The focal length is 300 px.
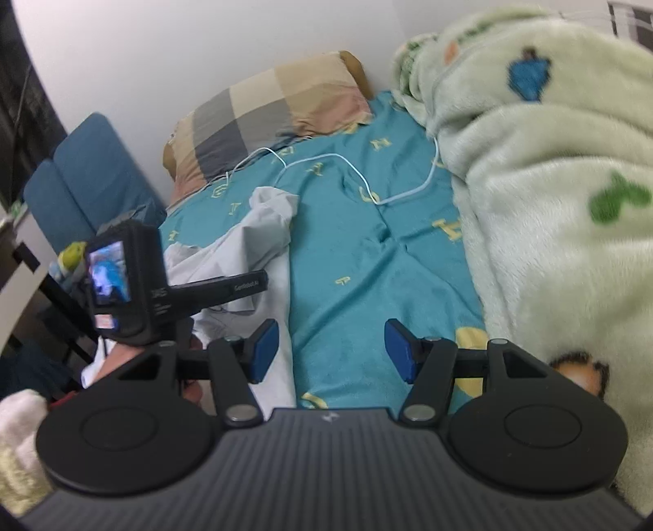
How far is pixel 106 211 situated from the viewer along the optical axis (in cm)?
111.9

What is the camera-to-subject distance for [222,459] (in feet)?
0.14

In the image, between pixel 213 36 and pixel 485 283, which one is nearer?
pixel 485 283

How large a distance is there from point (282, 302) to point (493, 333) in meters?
0.23

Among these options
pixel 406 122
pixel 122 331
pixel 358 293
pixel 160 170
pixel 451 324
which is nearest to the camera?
pixel 122 331

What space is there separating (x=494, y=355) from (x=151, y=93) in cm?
138.7

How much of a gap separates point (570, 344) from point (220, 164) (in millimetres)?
956

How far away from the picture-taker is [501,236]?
0.604 feet

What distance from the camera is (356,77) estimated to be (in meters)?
0.97

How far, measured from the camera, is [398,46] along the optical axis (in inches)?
40.98

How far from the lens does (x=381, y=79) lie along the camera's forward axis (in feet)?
3.62

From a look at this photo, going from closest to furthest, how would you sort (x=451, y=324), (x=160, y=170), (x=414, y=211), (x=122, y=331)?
(x=122, y=331), (x=451, y=324), (x=414, y=211), (x=160, y=170)

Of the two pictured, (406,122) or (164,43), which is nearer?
(406,122)

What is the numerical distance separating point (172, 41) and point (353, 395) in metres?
1.33

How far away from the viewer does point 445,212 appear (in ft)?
1.26

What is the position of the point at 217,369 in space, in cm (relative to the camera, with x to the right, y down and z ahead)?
(-3.1, 3.1, 7.3)

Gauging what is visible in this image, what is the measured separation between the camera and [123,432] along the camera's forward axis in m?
0.04

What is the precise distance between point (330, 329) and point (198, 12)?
126.4cm

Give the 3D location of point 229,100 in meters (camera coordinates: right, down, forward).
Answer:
(-0.353, -0.530, 0.907)

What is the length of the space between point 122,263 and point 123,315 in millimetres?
40

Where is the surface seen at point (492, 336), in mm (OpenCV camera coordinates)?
(121, 61, 199)

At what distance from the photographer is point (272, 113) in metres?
0.87

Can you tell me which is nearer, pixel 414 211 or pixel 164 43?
pixel 414 211
